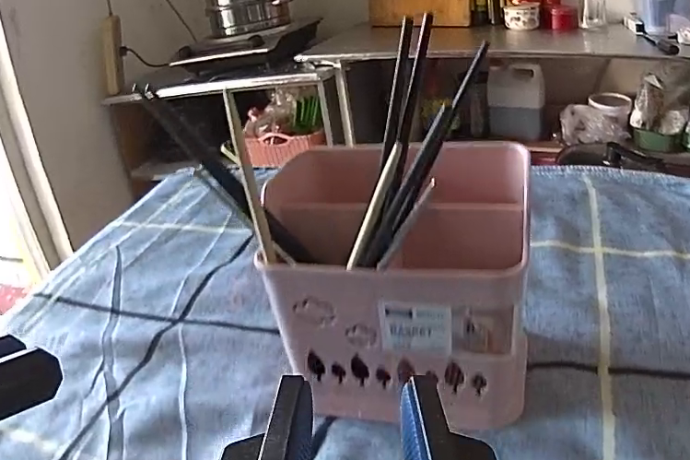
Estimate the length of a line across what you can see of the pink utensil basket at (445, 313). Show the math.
Physical size ≈ 14.0 cm
Edge pixels: (264, 282), (525, 287)
Size in pixels = √((525 − 264)² + (287 − 282)²) = 261 px
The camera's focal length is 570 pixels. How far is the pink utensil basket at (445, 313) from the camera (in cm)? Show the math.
Depth = focal length × physical size ÷ size in pixels = 570 × 14.0 ÷ 261 = 30.6 cm
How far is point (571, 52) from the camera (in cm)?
111.0
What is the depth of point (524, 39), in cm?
127.8
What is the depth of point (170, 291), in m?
0.49
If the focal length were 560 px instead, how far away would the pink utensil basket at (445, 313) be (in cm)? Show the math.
Depth = focal length × physical size ÷ size in pixels = 560 × 14.0 ÷ 261 = 30.0 cm
